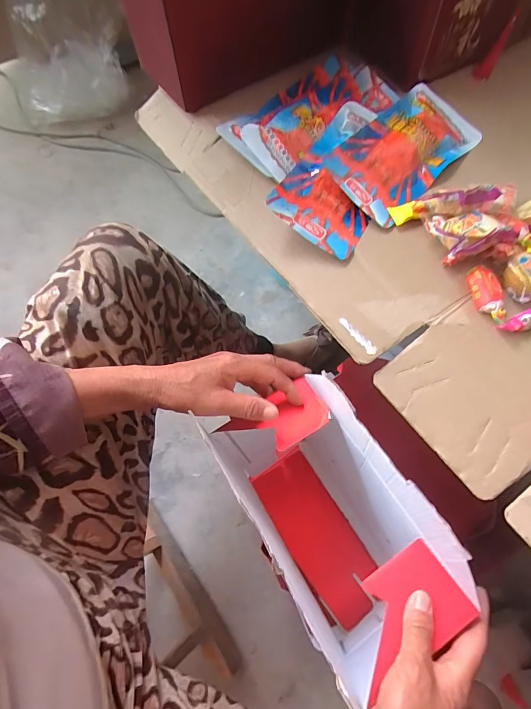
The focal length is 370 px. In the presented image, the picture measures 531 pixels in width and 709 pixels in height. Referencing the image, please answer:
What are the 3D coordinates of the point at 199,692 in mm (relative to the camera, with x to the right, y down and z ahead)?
(-65, 331, 354)

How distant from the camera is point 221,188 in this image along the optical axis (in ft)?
1.421

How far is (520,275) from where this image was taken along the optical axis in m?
0.332

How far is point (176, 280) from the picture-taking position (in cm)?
45.8

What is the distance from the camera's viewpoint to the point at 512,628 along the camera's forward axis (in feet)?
1.906

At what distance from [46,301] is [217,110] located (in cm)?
32.6

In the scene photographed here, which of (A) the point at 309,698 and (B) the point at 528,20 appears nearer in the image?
(B) the point at 528,20

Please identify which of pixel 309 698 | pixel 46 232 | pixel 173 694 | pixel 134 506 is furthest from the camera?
pixel 46 232

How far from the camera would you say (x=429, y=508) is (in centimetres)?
27.2

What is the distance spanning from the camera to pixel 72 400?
313 mm

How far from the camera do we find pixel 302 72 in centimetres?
48.7

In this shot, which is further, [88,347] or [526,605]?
[526,605]

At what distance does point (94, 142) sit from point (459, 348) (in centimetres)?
135.3

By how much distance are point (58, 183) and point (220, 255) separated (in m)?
0.535

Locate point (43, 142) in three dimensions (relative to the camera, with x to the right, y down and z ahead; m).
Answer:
(-0.753, -0.718, 1.280)

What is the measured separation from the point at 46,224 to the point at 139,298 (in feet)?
2.902

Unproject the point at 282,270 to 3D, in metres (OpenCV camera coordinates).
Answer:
(0.018, -0.087, 0.386)

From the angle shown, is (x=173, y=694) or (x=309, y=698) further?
(x=309, y=698)

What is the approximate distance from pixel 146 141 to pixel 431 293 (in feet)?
3.555

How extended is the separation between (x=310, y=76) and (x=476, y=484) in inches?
19.93

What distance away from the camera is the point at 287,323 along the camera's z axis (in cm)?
87.3

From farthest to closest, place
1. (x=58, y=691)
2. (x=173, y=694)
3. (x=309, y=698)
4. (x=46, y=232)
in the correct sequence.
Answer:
(x=46, y=232) > (x=309, y=698) > (x=173, y=694) > (x=58, y=691)

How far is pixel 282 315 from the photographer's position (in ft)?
2.863
